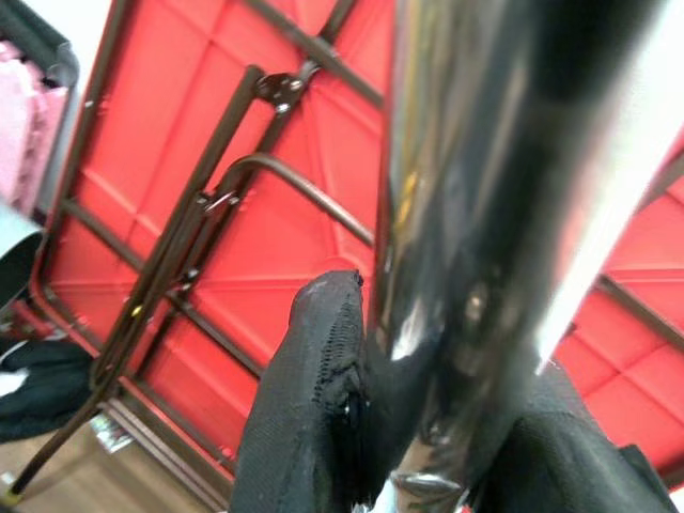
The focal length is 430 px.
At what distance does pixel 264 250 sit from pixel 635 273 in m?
0.379

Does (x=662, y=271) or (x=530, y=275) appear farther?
(x=662, y=271)

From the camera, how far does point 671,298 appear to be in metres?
0.387

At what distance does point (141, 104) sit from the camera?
53.4 cm

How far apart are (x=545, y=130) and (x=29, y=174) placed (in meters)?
0.822

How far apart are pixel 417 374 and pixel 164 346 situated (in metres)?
0.643

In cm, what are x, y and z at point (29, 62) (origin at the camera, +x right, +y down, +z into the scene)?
(-45.0, -27.5, 63.1)

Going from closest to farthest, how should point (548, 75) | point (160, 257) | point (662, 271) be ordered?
point (548, 75), point (662, 271), point (160, 257)

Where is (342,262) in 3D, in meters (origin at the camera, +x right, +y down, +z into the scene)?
(0.002, 0.011, 0.478)

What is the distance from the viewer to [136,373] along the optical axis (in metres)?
0.681

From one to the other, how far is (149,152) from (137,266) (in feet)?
0.552

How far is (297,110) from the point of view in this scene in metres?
0.442

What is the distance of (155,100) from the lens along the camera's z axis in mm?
524

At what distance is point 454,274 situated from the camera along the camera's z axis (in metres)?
0.059

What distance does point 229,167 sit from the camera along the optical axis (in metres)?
0.460

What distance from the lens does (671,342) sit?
394mm

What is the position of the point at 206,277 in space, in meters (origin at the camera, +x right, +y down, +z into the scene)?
(-0.172, 0.032, 0.560)

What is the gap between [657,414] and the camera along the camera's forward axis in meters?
0.418

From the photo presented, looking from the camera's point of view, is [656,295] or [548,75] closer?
[548,75]

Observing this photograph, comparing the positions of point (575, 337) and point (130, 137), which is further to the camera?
point (130, 137)

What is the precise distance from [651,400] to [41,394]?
3.096ft

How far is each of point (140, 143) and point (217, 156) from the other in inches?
7.30

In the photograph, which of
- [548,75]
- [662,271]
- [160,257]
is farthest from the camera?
[160,257]
